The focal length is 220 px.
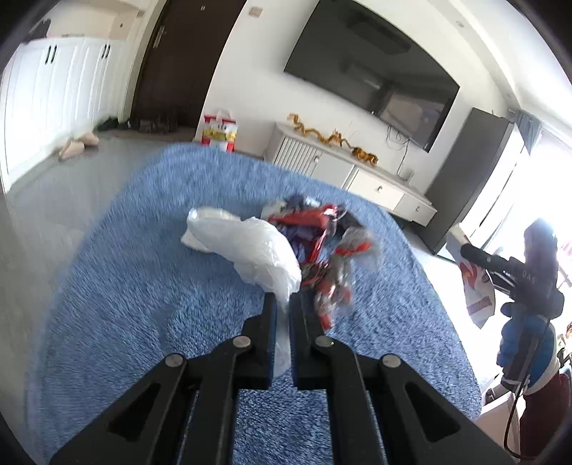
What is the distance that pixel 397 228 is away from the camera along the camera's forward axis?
0.509 meters

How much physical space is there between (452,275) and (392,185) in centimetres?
114.2

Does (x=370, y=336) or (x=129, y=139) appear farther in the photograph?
(x=129, y=139)

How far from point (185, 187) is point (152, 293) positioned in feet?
0.631

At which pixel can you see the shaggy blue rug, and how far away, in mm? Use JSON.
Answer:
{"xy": [143, 286], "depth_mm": 165}

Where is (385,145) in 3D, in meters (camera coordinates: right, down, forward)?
(0.950, -0.878, 1.724)

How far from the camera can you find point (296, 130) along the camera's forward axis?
4.824ft

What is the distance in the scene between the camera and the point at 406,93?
4.412 feet

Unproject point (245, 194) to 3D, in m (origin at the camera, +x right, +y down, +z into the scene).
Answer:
(-0.061, -0.077, 0.354)

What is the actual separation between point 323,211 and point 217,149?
33.8 cm

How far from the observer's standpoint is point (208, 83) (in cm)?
170.3

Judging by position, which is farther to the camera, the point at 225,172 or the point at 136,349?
the point at 225,172

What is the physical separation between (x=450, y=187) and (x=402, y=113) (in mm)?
953

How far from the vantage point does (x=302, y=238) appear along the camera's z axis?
0.812 ft

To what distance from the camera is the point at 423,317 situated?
27.9 cm

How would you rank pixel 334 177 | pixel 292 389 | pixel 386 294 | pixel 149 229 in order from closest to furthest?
pixel 292 389
pixel 149 229
pixel 386 294
pixel 334 177

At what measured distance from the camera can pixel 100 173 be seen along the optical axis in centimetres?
95.1

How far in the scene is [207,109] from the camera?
4.667 feet
